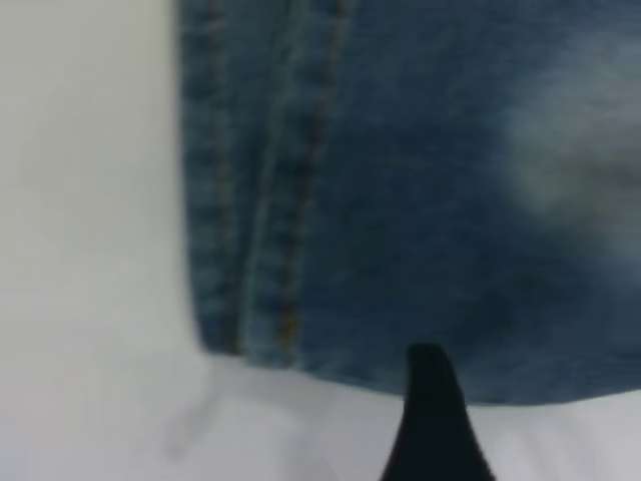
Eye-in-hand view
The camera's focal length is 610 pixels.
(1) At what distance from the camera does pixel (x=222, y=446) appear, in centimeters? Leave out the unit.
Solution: 22.1
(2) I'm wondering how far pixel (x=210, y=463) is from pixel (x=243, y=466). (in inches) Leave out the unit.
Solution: 0.5
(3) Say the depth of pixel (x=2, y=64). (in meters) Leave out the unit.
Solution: 0.238
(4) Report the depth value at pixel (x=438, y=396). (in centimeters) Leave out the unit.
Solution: 10.3
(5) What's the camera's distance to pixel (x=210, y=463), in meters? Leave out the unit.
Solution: 0.221
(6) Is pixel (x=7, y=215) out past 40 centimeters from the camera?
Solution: No.
